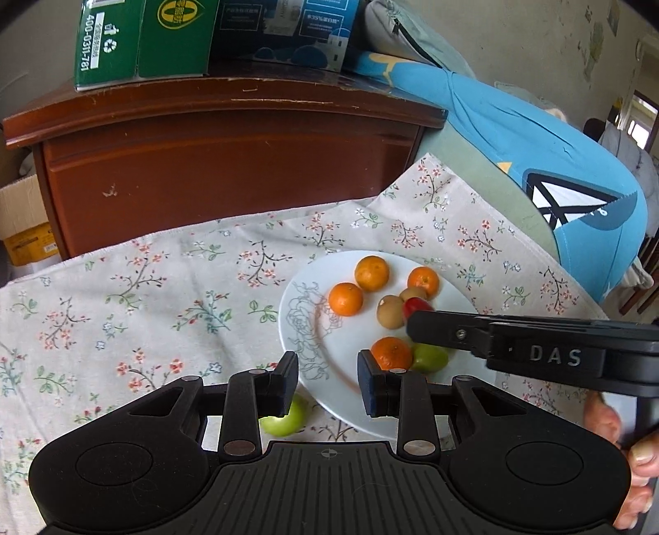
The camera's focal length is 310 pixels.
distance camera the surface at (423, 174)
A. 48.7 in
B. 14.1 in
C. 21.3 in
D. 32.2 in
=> B. 14.1 in
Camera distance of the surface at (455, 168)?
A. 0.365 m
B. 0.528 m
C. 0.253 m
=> A. 0.365 m
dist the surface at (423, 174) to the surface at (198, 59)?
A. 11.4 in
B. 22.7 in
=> A. 11.4 in
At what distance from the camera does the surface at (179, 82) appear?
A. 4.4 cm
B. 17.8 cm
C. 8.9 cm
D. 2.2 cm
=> B. 17.8 cm
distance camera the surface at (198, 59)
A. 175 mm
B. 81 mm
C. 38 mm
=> A. 175 mm
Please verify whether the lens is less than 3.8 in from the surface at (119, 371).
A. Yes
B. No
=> B. No
